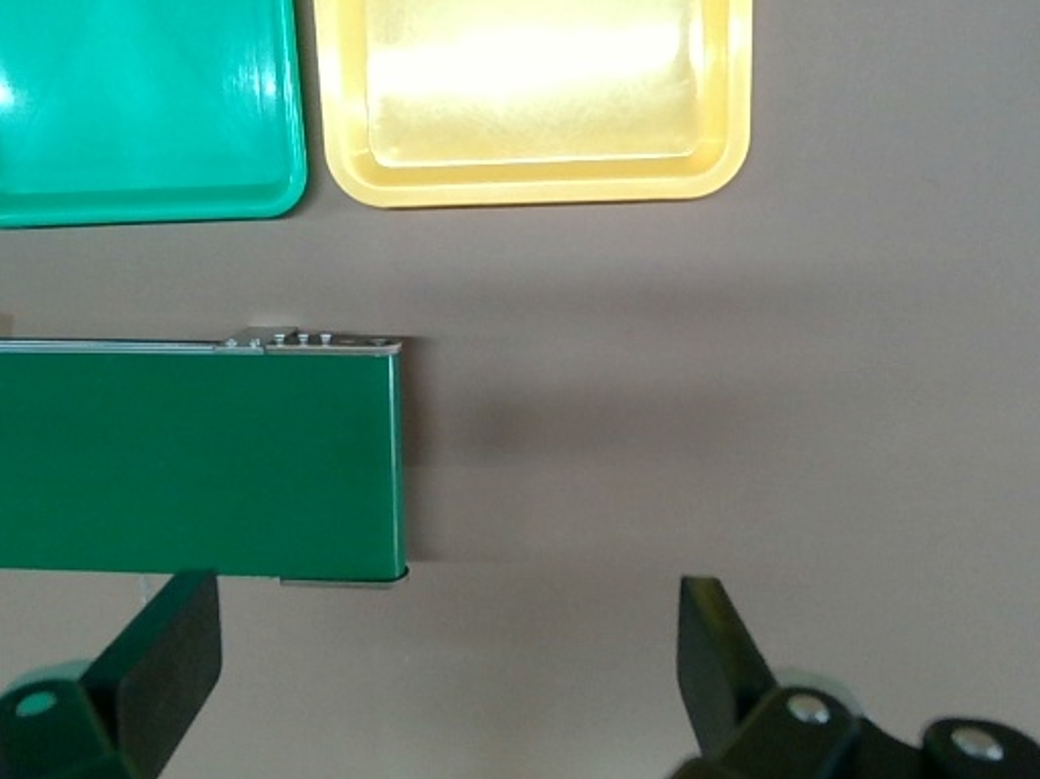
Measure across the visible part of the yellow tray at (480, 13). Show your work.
Real span ≈ 26.4 cm
Edge pixels: (317, 13), (751, 13)
Apparent span = 751 - 317 = 434 px
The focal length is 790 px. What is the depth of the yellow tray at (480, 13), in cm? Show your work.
Distance = focal length · real span / apparent span = 790 · 26.4 / 434 = 48.1 cm
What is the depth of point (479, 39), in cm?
50.2
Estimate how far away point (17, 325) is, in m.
0.56
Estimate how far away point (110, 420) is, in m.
0.49
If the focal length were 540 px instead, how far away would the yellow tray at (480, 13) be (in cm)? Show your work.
Distance = focal length · real span / apparent span = 540 · 26.4 / 434 = 32.8 cm
